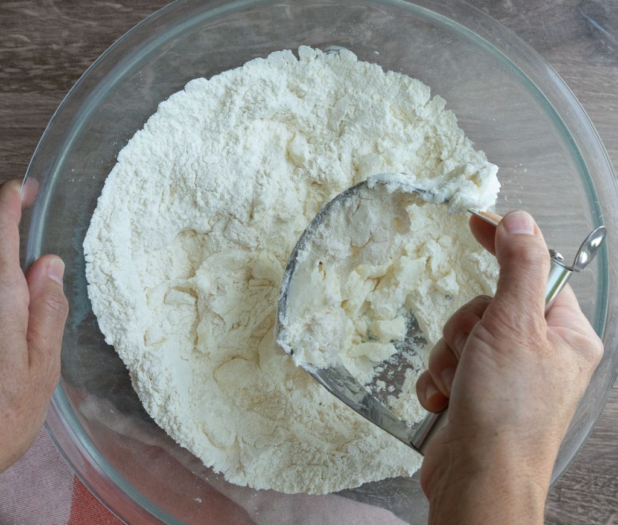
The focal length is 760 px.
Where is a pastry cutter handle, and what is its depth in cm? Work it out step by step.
Location: (550, 295)
Opposite edges: (413, 446), (598, 226)
Apparent size = sqrt((598 - 413)^2 + (446 - 226)^2) = 287 px
Real size: about 11.0 cm
Depth = focal length * real size / apparent size = 760 * 11.0 / 287 = 29.1 cm
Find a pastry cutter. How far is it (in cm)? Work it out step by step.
Location: (342, 375)
Opposite edges: (312, 375), (604, 228)
Apparent size = sqrt((604 - 312)^2 + (375 - 228)^2) = 327 px
Real size: about 14.6 cm
Depth = focal length * real size / apparent size = 760 * 14.6 / 327 = 33.9 cm
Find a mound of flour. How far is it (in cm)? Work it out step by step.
Location: (238, 247)
Opposite edges: (207, 463), (303, 47)
Apparent size = sqrt((303 - 207)^2 + (463 - 47)^2) = 427 px
Real size: about 20.5 cm
Depth = focal length * real size / apparent size = 760 * 20.5 / 427 = 36.5 cm
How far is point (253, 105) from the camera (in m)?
0.364
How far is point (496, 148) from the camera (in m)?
0.373
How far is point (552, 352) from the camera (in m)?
0.279
